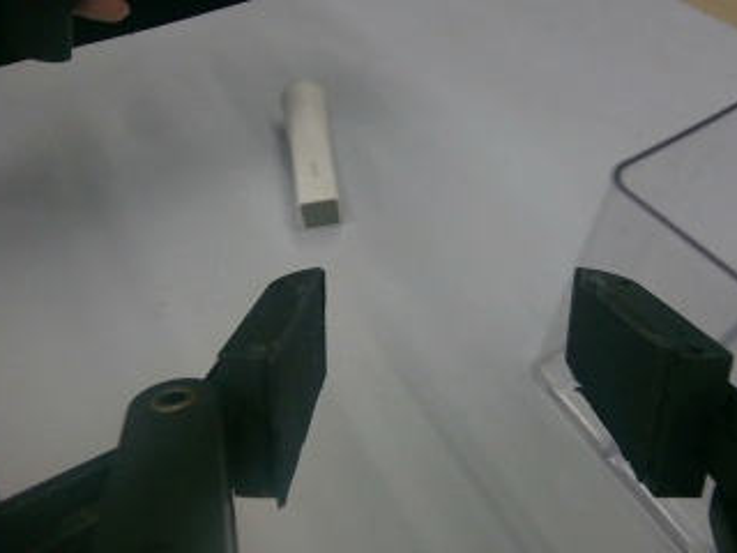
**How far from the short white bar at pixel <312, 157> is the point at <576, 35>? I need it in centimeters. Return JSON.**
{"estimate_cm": 22.5}

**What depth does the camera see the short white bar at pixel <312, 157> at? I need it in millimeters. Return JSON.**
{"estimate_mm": 254}

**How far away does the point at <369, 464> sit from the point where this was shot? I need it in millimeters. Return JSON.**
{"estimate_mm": 177}

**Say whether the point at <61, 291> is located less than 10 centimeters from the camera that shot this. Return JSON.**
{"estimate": false}

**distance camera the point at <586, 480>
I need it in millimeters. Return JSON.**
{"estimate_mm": 168}

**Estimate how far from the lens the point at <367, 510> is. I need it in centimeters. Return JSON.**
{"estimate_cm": 16.8}

